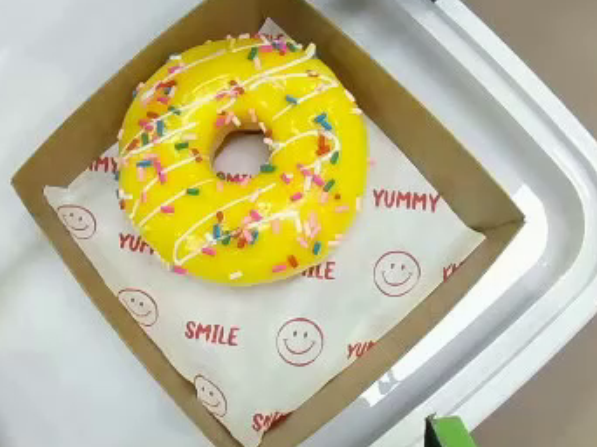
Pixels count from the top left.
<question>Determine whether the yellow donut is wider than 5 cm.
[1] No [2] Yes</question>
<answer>2</answer>
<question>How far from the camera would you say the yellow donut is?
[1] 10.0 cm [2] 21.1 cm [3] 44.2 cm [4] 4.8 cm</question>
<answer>2</answer>
